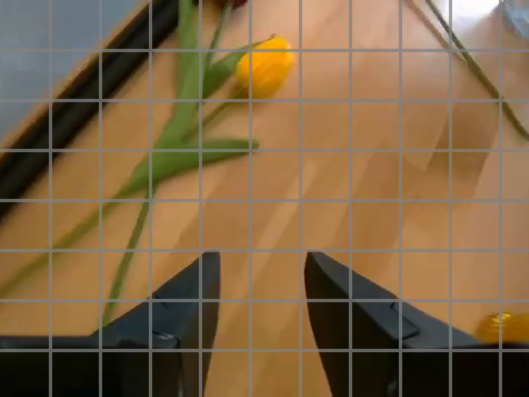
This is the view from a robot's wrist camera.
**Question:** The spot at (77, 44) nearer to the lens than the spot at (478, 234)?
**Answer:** Yes.

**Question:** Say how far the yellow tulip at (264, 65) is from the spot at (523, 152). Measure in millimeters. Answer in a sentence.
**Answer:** Measured in 3D, the distance from the yellow tulip at (264, 65) to the spot at (523, 152) is 264 millimeters.

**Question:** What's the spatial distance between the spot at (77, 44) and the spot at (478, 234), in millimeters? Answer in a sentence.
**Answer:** distance from the spot at (77, 44) to the spot at (478, 234) is roughly 347 millimeters

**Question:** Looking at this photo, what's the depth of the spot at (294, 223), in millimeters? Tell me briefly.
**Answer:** The spot at (294, 223) sits 264 millimeters from the camera.

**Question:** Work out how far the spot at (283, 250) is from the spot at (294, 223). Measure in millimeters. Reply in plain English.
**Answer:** Straight-line distance, the spot at (283, 250) to the spot at (294, 223): 22 millimeters.

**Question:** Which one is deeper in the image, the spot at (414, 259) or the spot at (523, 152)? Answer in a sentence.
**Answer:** From the camera's viewpoint, the farther of the spot at (523, 152) and the spot at (414, 259) is the spot at (523, 152).

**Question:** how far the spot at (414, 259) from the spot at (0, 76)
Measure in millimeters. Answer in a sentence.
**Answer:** Going straight from the spot at (414, 259) to the spot at (0, 76) covers 327 millimeters.

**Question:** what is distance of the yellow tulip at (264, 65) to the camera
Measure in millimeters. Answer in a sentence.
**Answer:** The yellow tulip at (264, 65) appears at a camera distance of 261 millimeters.

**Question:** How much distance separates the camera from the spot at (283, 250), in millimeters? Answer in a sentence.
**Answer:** In camera coordinates, the spot at (283, 250) has a depth of 256 millimeters.

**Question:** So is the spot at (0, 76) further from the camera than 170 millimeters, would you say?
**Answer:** Yes.

